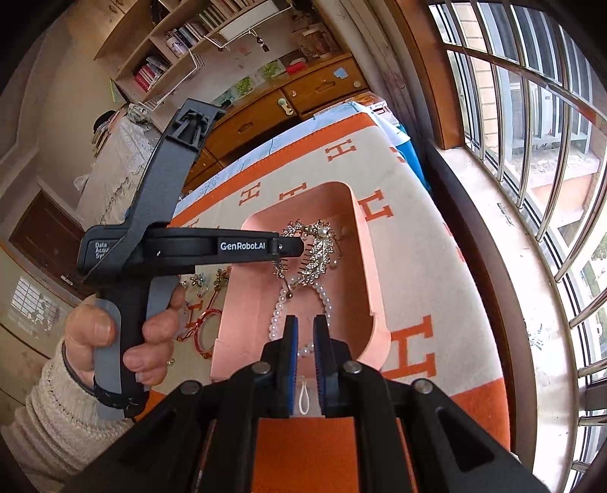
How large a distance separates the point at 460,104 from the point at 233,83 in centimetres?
134.1

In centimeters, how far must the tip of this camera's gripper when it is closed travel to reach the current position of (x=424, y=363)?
8.8

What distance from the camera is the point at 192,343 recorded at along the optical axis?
0.872ft

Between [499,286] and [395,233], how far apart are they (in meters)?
0.540

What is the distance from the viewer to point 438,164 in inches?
30.33

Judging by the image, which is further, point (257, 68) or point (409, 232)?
point (257, 68)

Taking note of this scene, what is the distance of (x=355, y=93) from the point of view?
783 mm

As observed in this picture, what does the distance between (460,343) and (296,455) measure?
0.149 m

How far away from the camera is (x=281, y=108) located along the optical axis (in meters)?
0.866

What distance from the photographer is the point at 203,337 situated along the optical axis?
0.854 feet

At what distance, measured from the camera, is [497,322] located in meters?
0.510

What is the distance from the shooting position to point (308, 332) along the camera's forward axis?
19.2 cm

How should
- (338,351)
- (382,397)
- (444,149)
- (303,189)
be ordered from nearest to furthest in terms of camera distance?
(382,397), (338,351), (303,189), (444,149)

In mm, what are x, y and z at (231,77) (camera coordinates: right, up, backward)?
(-471, 1199, -1102)

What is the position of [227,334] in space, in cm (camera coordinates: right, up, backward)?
(-6.6, -6.3, -18.7)

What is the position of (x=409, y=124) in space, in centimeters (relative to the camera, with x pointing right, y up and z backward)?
(47.8, 62.3, -84.7)

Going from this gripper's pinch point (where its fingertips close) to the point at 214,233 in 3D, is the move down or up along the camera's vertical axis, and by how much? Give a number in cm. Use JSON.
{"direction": "up", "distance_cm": 5.1}

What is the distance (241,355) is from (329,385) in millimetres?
144

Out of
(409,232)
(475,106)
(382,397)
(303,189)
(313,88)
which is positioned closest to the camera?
(382,397)

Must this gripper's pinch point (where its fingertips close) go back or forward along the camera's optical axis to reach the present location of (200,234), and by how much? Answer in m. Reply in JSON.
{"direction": "back", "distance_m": 0.019}

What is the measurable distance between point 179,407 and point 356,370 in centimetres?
5.9

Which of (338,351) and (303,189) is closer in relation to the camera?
(338,351)

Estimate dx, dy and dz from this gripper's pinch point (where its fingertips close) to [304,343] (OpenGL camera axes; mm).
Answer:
(-1, -33, -60)

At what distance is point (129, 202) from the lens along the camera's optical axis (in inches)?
47.26

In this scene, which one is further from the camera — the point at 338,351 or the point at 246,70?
the point at 246,70

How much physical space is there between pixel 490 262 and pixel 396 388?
0.678 meters

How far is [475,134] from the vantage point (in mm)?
570
